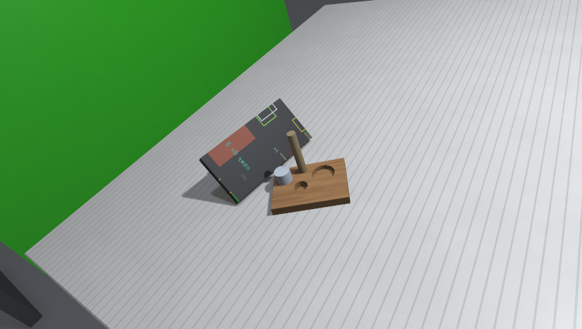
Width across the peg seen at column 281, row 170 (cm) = 2.1
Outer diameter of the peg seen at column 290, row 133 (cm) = 1.1
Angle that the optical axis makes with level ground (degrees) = 38
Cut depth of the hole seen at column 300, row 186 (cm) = 0.9
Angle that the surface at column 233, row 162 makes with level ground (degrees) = 51
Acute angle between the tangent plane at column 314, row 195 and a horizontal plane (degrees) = 0
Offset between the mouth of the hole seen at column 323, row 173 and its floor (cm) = 0.6
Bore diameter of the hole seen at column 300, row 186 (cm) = 1.8
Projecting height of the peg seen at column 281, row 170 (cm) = 1.6
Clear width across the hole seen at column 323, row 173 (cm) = 3.0
